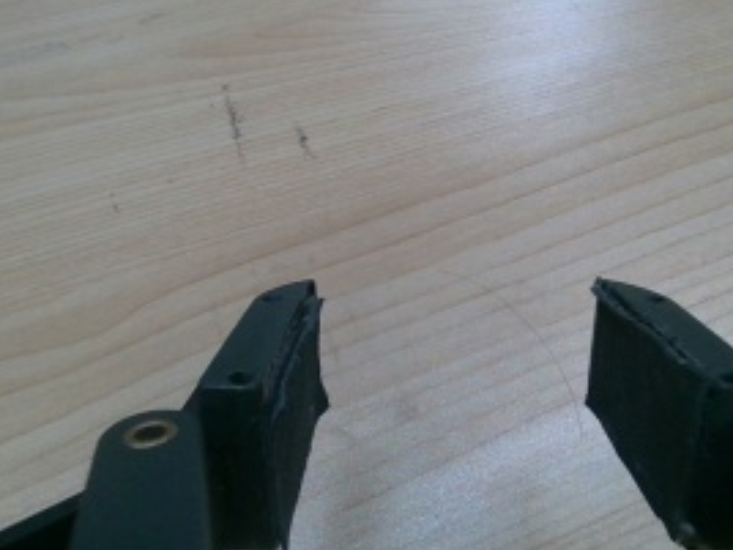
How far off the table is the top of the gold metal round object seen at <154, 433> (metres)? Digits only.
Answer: 0.06
